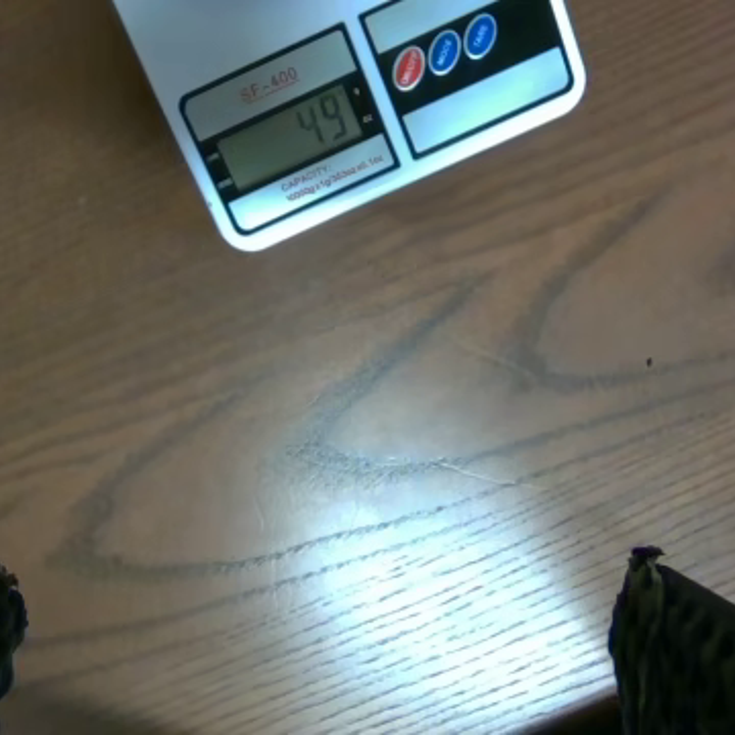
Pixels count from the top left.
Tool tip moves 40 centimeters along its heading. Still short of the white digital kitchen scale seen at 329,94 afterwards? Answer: No
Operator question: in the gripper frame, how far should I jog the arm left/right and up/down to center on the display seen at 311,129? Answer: Left: 0.4 centimeters; up: 4.3 centimeters
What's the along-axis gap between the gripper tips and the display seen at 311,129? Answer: Approximately 19.2 centimeters
